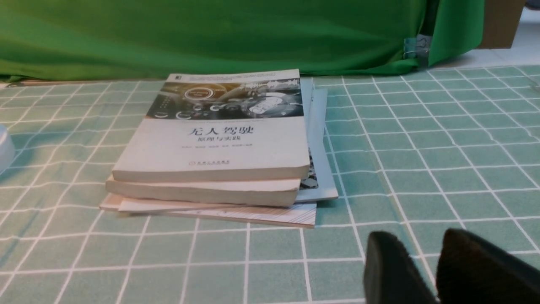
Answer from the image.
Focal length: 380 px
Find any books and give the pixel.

(219, 139)

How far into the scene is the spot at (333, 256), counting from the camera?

12.0 in

